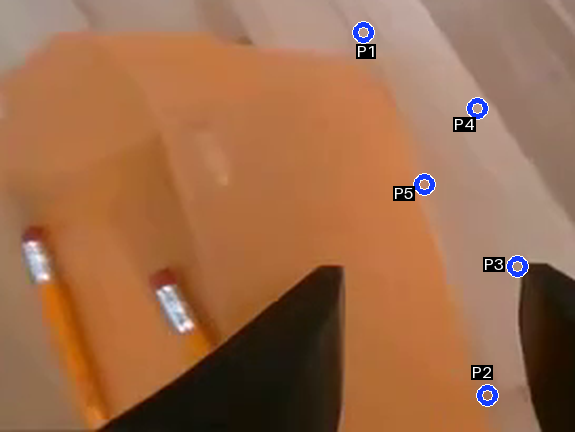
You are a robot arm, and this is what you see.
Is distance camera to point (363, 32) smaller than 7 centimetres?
no

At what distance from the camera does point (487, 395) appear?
15.3 centimetres

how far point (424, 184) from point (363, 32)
3.6 centimetres

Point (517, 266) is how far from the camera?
14.0 centimetres

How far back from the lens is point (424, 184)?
14.9 centimetres

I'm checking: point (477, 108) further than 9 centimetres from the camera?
yes

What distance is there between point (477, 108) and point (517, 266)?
3.4 centimetres

